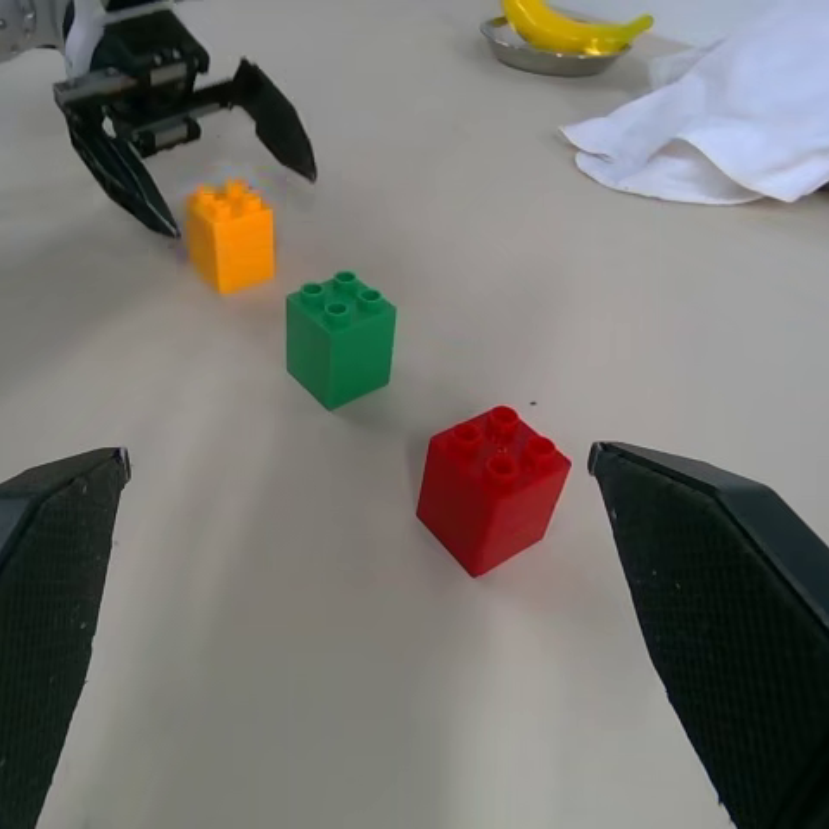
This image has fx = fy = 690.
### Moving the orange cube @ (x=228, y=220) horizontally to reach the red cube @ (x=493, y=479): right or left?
right

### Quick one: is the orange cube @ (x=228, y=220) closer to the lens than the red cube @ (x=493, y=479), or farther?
farther

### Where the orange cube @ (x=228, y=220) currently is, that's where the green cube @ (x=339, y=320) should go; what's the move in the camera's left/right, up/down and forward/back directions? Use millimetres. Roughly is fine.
left: 50, up: 53, forward: 57

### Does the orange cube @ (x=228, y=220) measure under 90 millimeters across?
yep

